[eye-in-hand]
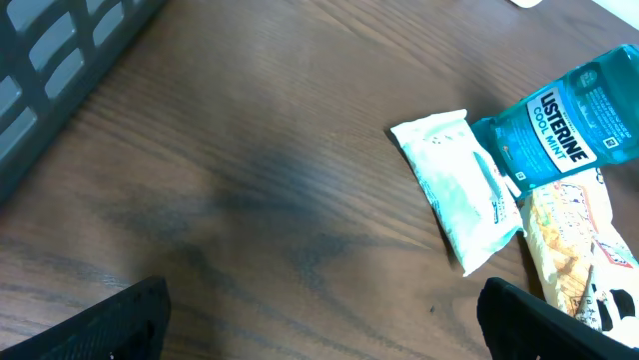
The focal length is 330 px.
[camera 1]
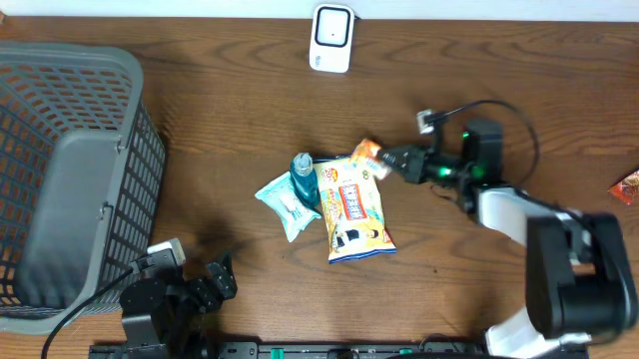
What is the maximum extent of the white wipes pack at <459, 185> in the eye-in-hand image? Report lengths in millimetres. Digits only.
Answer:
116
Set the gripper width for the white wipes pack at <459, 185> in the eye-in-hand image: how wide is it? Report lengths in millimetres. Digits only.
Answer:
57
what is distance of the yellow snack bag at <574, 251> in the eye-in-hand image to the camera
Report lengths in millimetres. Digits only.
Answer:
263
